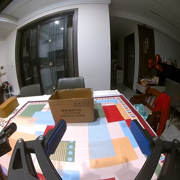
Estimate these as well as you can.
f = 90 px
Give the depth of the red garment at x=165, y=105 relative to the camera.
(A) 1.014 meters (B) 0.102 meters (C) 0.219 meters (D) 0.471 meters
D

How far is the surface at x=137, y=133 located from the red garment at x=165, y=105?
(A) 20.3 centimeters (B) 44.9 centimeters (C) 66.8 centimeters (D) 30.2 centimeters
C

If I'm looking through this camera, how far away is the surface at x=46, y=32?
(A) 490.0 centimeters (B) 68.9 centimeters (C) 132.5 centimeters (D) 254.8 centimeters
C

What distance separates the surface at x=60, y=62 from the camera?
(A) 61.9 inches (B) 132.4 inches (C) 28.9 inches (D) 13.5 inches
A

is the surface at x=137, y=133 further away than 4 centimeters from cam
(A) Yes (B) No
A

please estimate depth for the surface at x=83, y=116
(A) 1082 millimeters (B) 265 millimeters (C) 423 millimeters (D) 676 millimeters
C

